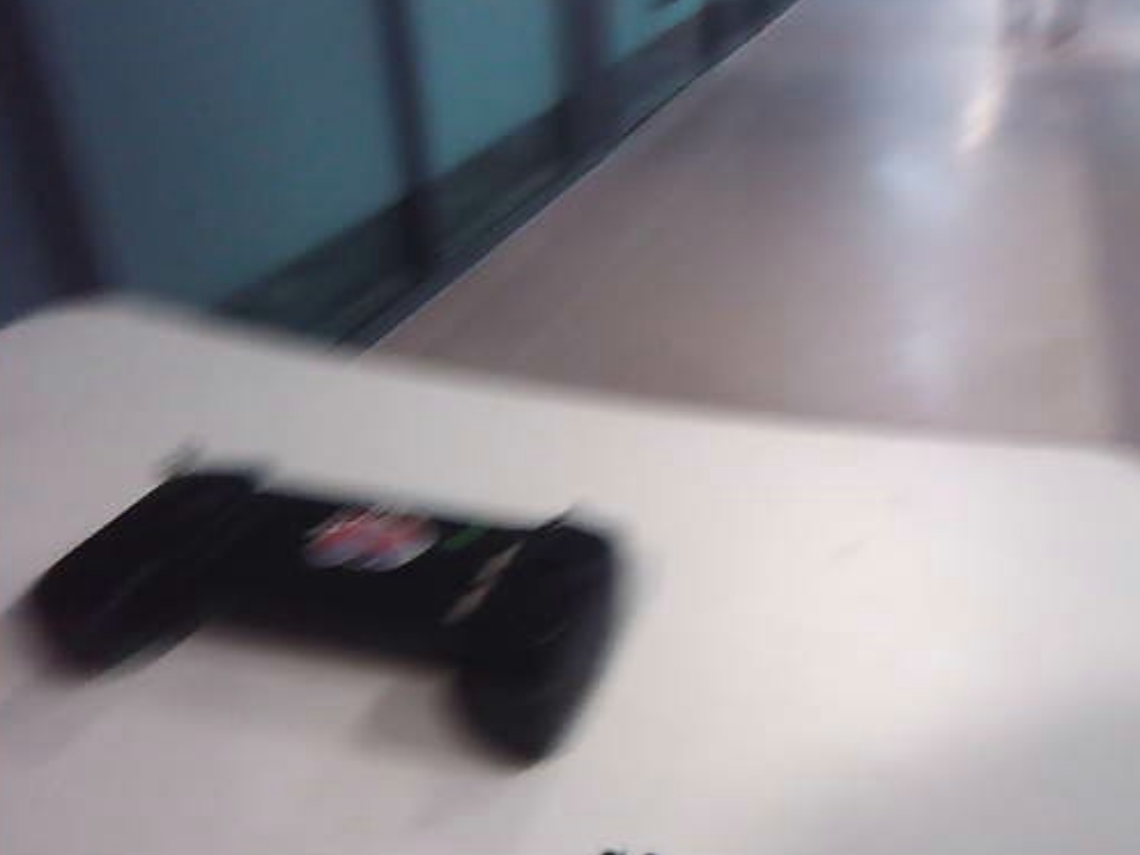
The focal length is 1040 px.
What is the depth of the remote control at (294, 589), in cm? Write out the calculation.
Actual size ≈ 21.4 cm
Edge pixels: (78, 545), (605, 653)
Apparent size = √((605 - 78)² + (653 - 545)²) = 538 px
Distance = focal length · actual size / apparent size = 1040 · 21.4 / 538 = 41.4 cm
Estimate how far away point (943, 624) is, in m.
0.45
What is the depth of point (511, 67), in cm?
286.6
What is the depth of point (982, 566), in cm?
48.8
